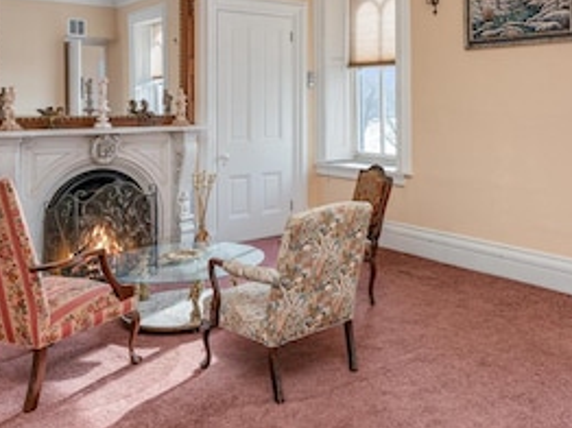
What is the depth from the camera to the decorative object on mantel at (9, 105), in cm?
439.5
